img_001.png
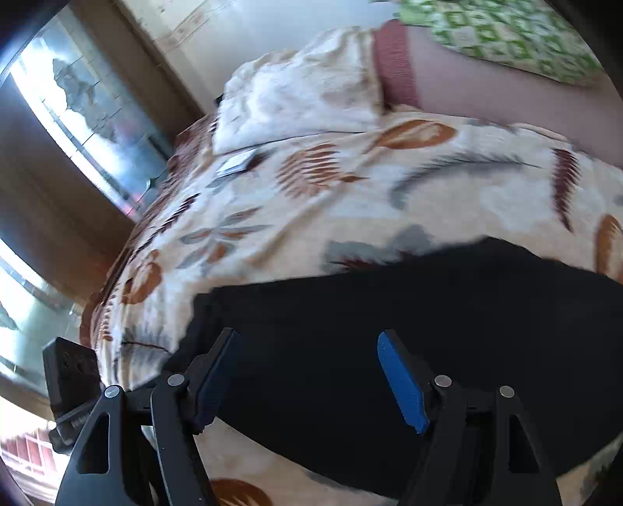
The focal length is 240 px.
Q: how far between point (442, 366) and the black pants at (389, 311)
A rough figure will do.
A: about 63 mm
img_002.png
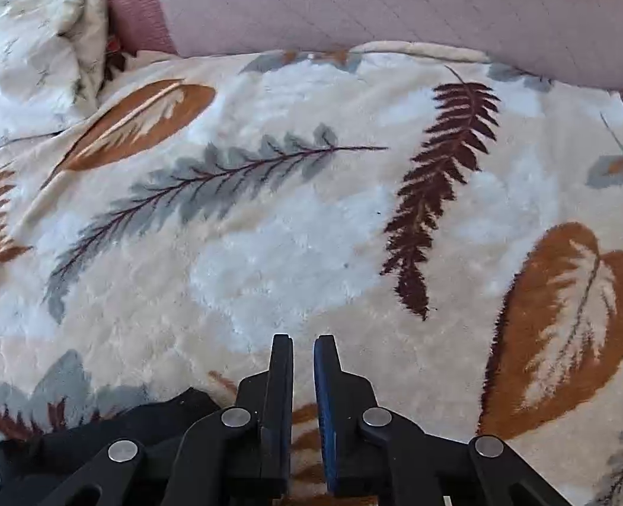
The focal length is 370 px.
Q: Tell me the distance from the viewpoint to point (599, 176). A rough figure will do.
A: about 224 mm
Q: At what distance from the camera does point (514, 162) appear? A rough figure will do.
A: about 233 mm
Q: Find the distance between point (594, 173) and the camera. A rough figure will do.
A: about 226 mm
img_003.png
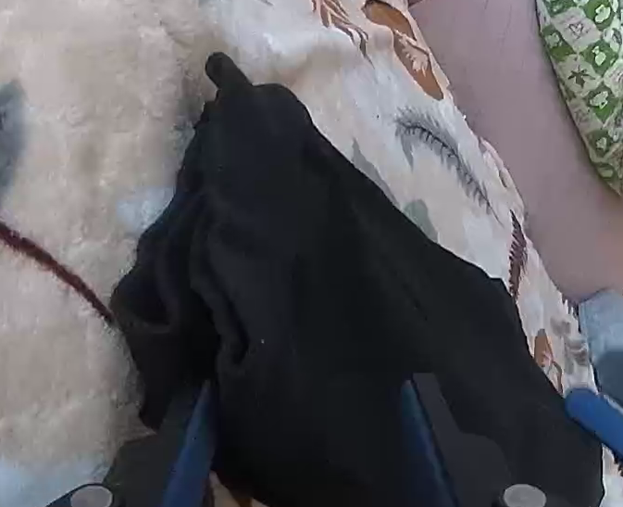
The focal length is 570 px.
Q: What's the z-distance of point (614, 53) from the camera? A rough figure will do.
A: about 582 mm
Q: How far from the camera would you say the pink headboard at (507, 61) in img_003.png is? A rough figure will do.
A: about 629 mm
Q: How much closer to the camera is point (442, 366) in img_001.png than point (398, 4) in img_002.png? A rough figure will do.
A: 137 mm
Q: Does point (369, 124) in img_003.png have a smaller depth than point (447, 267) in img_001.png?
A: no
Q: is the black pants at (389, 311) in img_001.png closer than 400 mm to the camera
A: yes
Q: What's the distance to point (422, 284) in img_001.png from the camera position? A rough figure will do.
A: about 184 mm
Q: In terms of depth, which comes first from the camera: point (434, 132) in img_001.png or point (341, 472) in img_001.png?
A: point (341, 472) in img_001.png
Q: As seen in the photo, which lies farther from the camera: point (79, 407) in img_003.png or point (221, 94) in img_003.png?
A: point (221, 94) in img_003.png
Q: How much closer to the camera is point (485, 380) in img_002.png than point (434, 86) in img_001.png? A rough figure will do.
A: 140 mm
